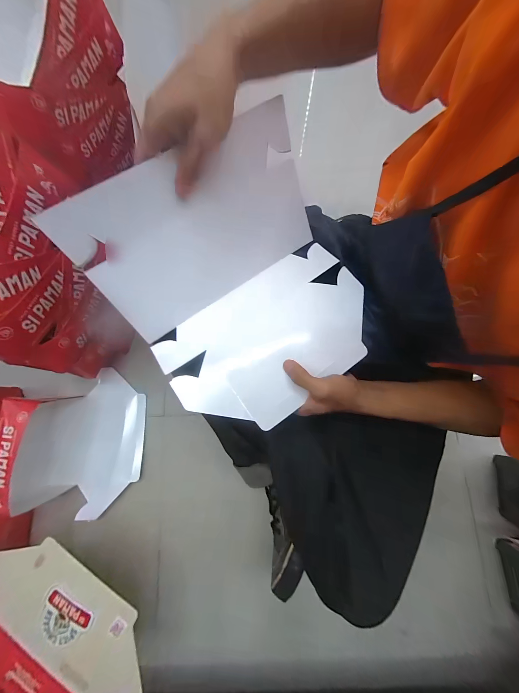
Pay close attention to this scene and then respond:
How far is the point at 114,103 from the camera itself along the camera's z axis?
38.4cm

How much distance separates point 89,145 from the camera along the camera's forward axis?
388 mm

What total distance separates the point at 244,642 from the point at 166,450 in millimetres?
359

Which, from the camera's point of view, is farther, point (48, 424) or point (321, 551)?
point (48, 424)

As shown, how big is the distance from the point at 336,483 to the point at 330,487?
0.015 meters

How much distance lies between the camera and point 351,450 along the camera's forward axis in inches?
17.94

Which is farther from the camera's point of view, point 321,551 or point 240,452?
point 240,452

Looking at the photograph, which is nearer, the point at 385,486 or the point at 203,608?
the point at 385,486

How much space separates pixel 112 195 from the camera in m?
0.236

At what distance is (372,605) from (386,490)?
162 mm

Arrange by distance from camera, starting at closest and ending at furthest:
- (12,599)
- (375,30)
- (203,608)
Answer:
(375,30), (12,599), (203,608)

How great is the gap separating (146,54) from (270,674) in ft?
3.420

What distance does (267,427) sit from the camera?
27.7cm

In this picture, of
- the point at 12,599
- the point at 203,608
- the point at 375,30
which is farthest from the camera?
the point at 203,608

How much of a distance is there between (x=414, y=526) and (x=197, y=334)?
0.412 m

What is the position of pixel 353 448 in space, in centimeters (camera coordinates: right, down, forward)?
(18.1, 19.7, 45.9)

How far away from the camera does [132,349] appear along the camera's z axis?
0.534m

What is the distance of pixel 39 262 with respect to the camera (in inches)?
11.79

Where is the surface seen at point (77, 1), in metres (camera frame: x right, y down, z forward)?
(-0.225, -0.424, 0.292)

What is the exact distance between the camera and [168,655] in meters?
0.385

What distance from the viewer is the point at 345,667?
40.0 cm

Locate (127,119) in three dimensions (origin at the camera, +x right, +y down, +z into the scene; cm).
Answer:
(-22.9, -39.2, 41.1)

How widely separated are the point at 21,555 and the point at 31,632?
0.312ft
